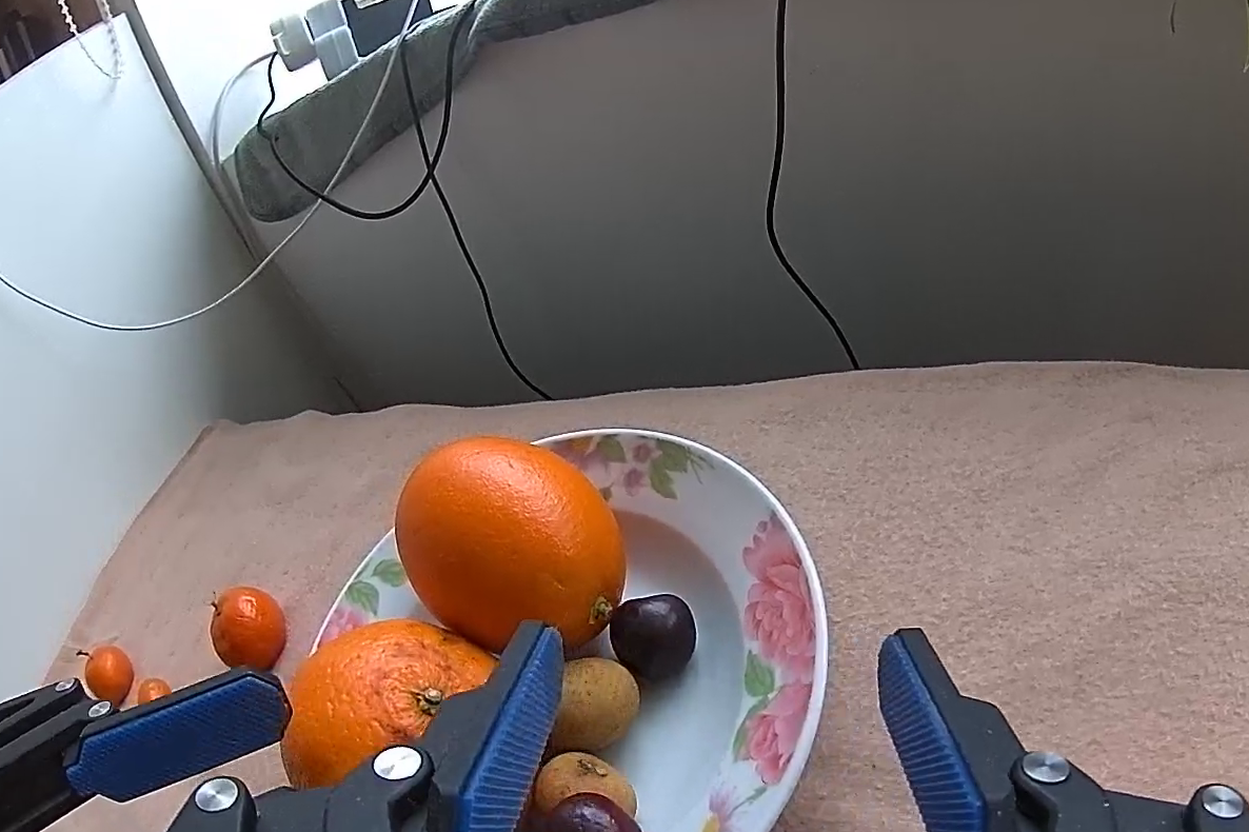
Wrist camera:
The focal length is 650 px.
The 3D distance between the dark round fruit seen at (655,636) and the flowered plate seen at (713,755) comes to 4 cm.
